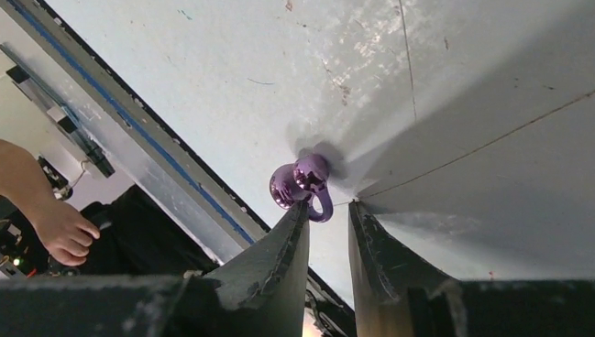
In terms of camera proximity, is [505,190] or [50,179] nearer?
[505,190]

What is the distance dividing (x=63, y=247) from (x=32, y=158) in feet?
0.914

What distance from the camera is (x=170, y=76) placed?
19.7 centimetres

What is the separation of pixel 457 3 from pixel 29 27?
1.261ft

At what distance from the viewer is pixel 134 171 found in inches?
24.81

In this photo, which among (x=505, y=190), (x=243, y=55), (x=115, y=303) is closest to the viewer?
(x=115, y=303)

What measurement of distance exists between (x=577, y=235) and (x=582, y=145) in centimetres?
2.6

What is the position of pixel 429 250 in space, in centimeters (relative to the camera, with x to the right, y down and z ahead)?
(4.6, 2.8, 13.3)

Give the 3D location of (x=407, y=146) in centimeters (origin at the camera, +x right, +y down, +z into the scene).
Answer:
(2.9, -0.6, 10.1)

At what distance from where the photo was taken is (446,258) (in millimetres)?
128

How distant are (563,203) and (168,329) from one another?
0.257ft

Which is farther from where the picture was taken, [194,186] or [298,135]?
[194,186]

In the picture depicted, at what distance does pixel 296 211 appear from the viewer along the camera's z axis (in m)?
0.128

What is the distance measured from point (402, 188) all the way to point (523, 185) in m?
0.040

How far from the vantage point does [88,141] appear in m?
0.850

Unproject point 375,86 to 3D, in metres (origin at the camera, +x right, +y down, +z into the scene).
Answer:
(0.019, -0.020, 0.093)

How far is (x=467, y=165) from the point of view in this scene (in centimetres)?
8.9

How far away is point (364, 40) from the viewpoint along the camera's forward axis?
0.278 ft

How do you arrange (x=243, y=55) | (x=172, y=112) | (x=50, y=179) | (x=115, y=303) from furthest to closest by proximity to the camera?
(x=50, y=179), (x=172, y=112), (x=243, y=55), (x=115, y=303)

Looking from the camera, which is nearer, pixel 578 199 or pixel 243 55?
pixel 578 199

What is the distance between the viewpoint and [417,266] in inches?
3.26

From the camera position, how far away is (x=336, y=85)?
0.104 m

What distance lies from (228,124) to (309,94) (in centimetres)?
7.8
